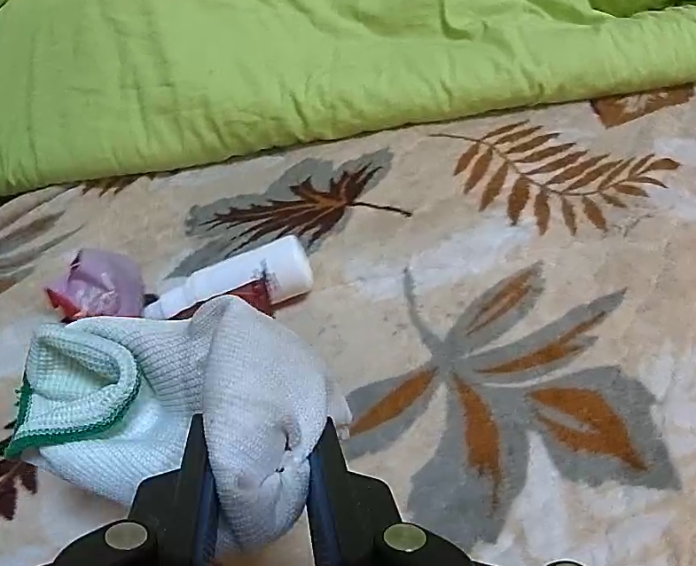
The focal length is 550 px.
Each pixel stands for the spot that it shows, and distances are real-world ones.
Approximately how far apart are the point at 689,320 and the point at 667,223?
7.9 centimetres

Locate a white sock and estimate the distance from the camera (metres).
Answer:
(178,394), 0.127 metres

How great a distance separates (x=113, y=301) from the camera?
0.227 m

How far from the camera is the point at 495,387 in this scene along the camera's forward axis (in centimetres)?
22.0

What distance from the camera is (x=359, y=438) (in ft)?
0.697

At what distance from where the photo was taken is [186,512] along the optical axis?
0.267 ft

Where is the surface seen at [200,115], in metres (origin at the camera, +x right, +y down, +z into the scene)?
(-0.116, -0.136, 0.414)

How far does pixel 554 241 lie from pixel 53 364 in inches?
9.94

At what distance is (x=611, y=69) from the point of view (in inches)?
15.74

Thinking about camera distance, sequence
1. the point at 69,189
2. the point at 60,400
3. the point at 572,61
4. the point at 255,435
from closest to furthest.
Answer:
the point at 255,435, the point at 60,400, the point at 572,61, the point at 69,189

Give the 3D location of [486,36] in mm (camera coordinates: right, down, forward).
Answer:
(125, -208, 423)

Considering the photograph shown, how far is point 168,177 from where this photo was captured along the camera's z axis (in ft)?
1.443

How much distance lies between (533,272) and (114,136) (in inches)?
13.75

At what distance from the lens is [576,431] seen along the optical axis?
0.195 metres

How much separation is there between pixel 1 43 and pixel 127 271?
375mm

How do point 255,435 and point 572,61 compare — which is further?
point 572,61

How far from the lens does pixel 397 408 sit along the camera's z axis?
221 mm

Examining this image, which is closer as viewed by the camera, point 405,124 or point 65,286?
point 65,286
